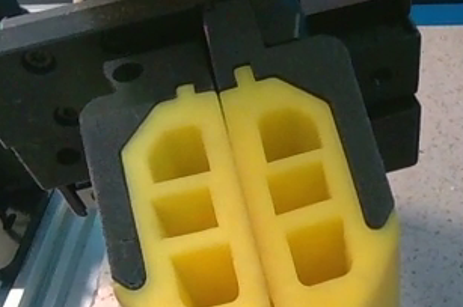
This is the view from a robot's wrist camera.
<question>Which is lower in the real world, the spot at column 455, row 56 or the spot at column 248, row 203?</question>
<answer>spot at column 455, row 56</answer>
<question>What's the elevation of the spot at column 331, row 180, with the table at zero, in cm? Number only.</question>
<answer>22.7</answer>
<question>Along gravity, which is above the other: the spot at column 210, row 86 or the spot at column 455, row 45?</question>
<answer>spot at column 210, row 86</answer>
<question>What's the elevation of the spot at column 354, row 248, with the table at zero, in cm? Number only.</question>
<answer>22.1</answer>
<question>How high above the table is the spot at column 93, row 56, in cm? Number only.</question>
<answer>23.5</answer>
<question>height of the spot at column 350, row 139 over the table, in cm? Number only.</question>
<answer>23.1</answer>
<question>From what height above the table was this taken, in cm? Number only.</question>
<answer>29.6</answer>
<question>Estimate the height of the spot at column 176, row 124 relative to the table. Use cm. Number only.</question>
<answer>23.2</answer>
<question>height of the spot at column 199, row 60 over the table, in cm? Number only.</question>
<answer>23.5</answer>
